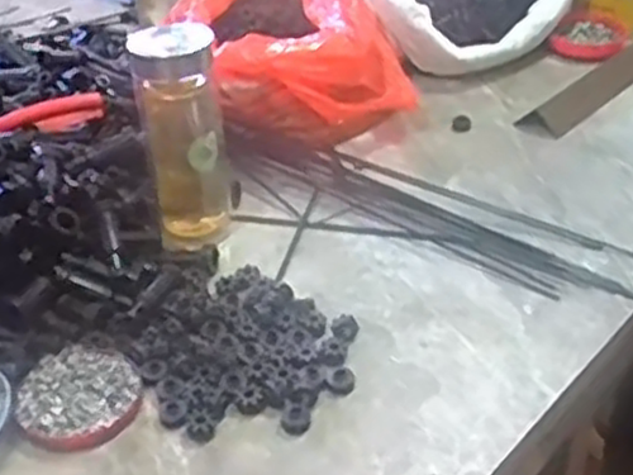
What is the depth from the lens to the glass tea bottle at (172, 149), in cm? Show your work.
Edge pixels: (166, 23), (202, 248)
Real size parallel to the image plane ≈ 18.4 cm
Apparent size = sqrt((202 - 166)^2 + (248 - 23)^2) = 228 px
Focal length ≈ 890 px
Distance = focal length * real size / apparent size = 890 * 18.4 / 228 = 71.8 cm
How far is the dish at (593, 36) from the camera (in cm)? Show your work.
Edge pixels: (550, 35), (628, 39)
Real size parallel to the image plane ≈ 9.3 cm
Apparent size = sqrt((628 - 550)^2 + (39 - 35)^2) = 78 px
Distance = focal length * real size / apparent size = 890 * 9.3 / 78 = 106.1 cm
